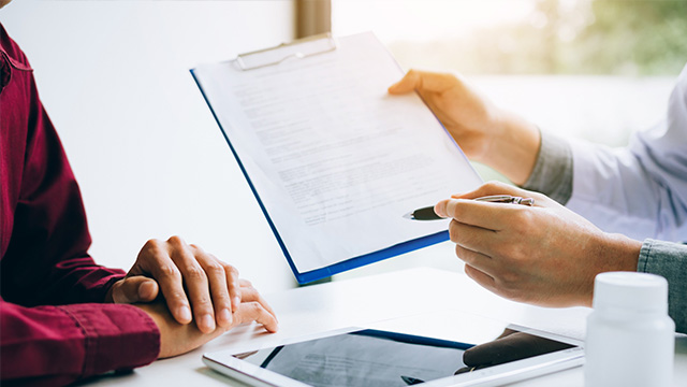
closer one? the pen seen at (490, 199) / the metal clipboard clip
the pen
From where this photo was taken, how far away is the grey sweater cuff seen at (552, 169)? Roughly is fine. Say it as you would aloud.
one hundred twenty-eight centimetres
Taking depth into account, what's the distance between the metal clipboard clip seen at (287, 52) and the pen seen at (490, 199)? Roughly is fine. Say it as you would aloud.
thirty-two centimetres
